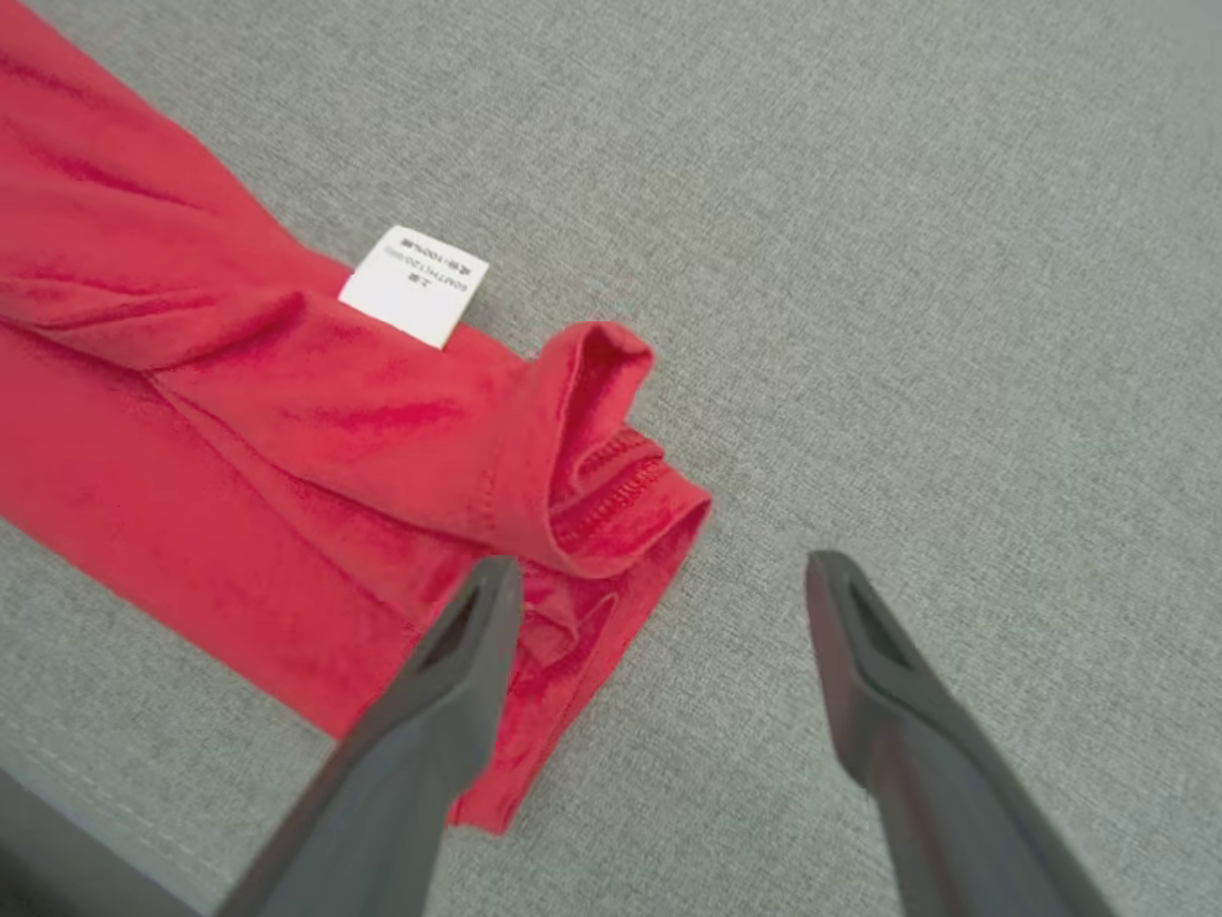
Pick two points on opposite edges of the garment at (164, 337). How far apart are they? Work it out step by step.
Physical size ≈ 10.4 cm
Edge pixels: (30, 534), (258, 200)
Size in pixels = √((258 − 30)² + (534 − 200)²) = 404 px
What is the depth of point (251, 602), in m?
0.18
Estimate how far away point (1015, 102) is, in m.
0.25
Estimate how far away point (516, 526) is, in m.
0.14
